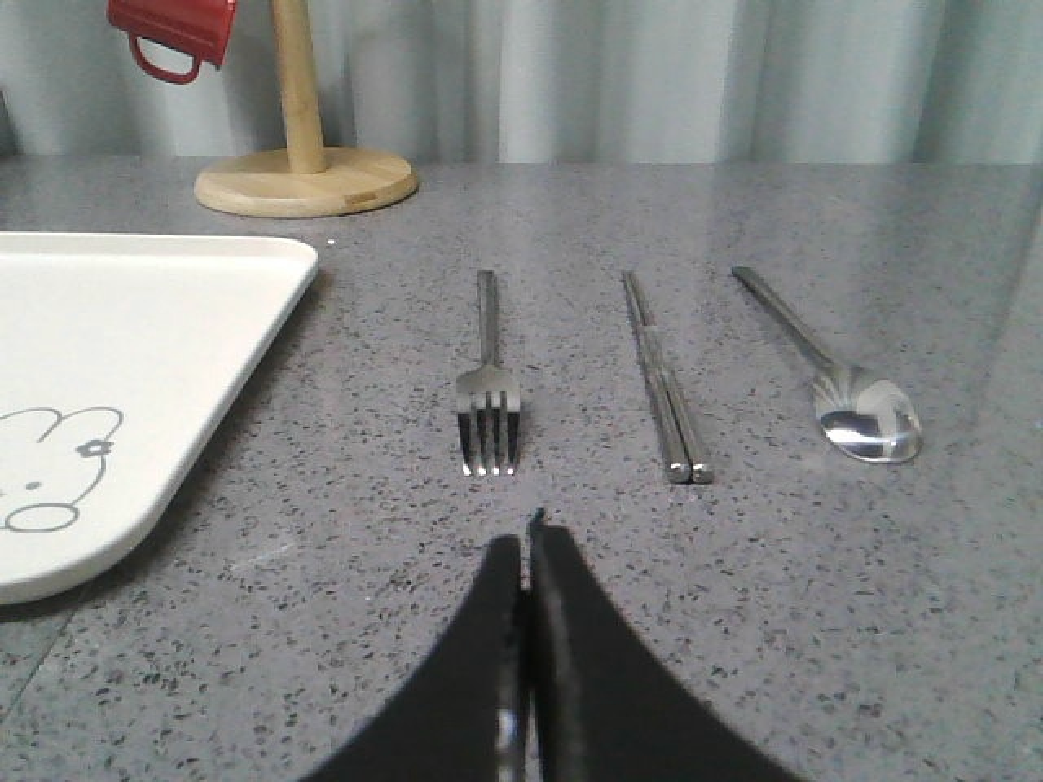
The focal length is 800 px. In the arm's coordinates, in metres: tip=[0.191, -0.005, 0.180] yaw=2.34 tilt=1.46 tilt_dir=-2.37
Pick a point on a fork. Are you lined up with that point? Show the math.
Fork: at (486, 390)
Where the gripper would land, going straight down: below the image
Error right in the image ≈ -0.016 m
Error up in the image ≈ 0.167 m
Image right, in the arm's axes = (cos(yaw), sin(yaw)) = (cos(2.34), sin(2.34)) = (-0.696, 0.718)
Image up, in the arm's axes = (-sin(yaw), cos(yaw)) = (-0.718, -0.696)
Move = error right × image right + error up × image up = -0.016 × (-0.696, 0.718) + 0.167 × (-0.718, -0.696) = (-0.109, -0.128) m
New position = tip + move = (0.191, -0.005) + (-0.109, -0.128) = (0.082, -0.133) m
Distance to move = √((-0.109)² + (-0.128)²) = 0.168 m
Lined up (within 0.02 m)? 0.168 ≥ 0.02, so no
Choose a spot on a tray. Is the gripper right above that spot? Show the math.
Tray: at (136, 334)
Where the gripper would land, going straight down: below the image
Error right in the image ≈ -0.174 m
Error up in the image ≈ 0.235 m
Image right, in the arm's axes = (cos(yaw), sin(yaw)) = (cos(2.34), sin(2.34)) = (-0.696, 0.718)
Image up, in the arm's axes = (-sin(yaw), cos(yaw)) = (-0.718, -0.696)
Move = error right × image right + error up × image up = -0.174 × (-0.696, 0.718) + 0.235 × (-0.718, -0.696) = (-0.048, -0.288) m
New position = tip + move = (0.191, -0.005) + (-0.048, -0.288) = (0.143, -0.293) m
Distance to move = √((-0.048)² + (-0.288)²) = 0.292 m
Lined up (within 0.02 m)? 0.292 ≥ 0.02, so no
